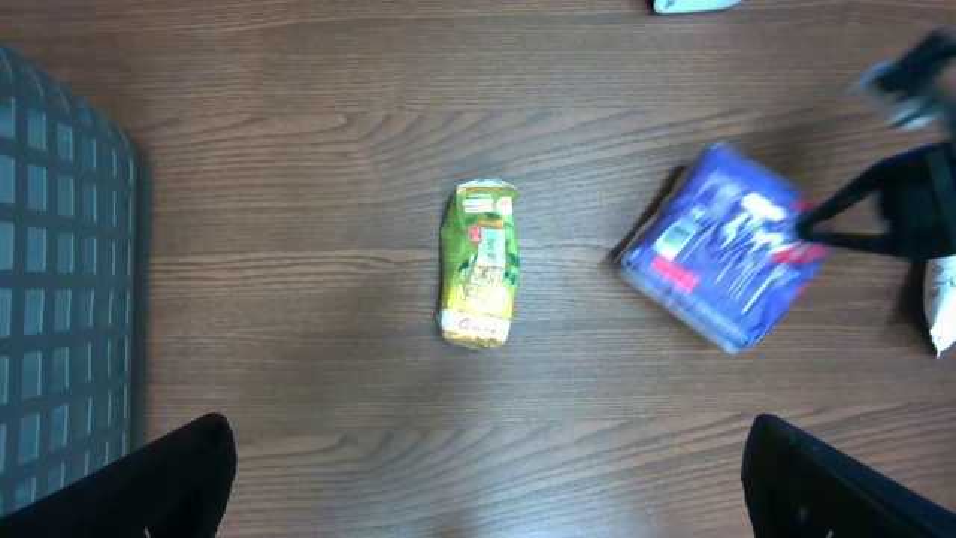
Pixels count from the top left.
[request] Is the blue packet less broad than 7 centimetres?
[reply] no
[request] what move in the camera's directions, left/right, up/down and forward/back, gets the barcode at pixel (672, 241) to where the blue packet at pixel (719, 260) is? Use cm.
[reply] right by 3.4; down by 1.5; back by 0.4
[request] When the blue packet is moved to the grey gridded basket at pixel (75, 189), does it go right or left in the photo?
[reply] left
